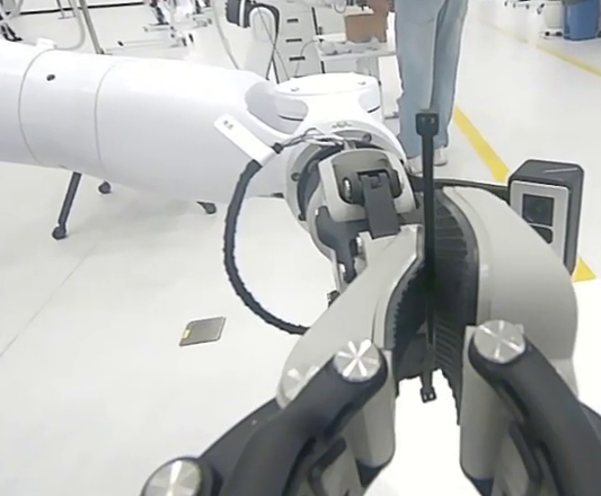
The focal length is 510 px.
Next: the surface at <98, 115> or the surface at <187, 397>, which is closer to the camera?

The surface at <98, 115>

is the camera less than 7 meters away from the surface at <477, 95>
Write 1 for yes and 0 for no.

1

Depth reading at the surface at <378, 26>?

2.7 meters

